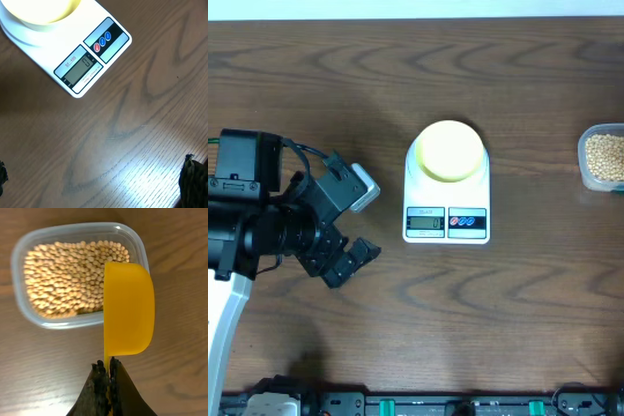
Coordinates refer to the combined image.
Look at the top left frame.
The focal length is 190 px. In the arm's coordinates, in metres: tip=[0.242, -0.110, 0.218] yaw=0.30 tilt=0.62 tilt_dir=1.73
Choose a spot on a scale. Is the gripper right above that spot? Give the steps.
Scale: pixel (81, 63)
Going straight down, the gripper lands at: (80, 145)
Gap right in the image ≈ -0.002 m
Gap up in the image ≈ 0.135 m
Image right, in the arm's axes = (cos(yaw), sin(yaw)) = (cos(0.30), sin(0.30)) = (0.955, 0.296)
Image up, in the arm's axes = (-sin(yaw), cos(yaw)) = (-0.296, 0.955)
Move = gap right × image right + gap up × image up = -0.002 × (0.955, 0.296) + 0.135 × (-0.296, 0.955) = (-0.042, 0.128) m
Target = tip + move = (0.242, -0.110) + (-0.042, 0.128) = (0.200, 0.018) m
Length of the move = √((-0.042)² + 0.128²) = 0.135 m
Lined up (within 0.02 m)? 0.135 ≥ 0.02, so no
